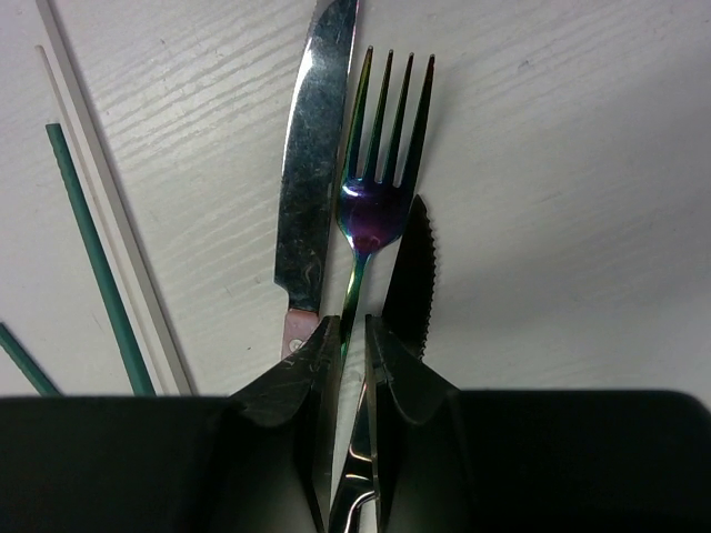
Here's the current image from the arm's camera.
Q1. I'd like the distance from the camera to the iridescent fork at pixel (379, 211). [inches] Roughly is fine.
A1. About 5 in from the camera.

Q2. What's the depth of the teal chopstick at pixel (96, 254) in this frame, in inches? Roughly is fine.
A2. It's 6 in away.

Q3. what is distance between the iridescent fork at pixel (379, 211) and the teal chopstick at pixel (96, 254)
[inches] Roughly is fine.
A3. 4 in or so.

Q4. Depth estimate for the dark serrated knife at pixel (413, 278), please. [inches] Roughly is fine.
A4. 6 in, roughly.

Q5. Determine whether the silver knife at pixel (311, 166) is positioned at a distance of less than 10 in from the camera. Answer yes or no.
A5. yes

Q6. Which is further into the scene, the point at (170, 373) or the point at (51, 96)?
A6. The more distant is the point at (170, 373).

